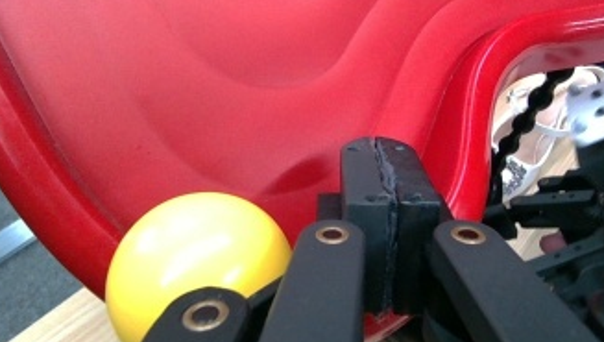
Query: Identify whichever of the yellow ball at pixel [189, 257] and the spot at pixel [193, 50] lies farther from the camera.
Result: the spot at pixel [193, 50]
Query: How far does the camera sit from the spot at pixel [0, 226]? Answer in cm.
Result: Roughly 121.3 centimetres.
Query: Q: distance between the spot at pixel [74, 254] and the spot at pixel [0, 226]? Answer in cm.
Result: roughly 139.4 centimetres
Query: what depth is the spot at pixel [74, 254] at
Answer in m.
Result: The spot at pixel [74, 254] sits about 0.087 metres away.
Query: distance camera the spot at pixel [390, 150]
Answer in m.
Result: It's about 0.097 metres away.
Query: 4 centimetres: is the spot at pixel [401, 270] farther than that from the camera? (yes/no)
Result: Yes.
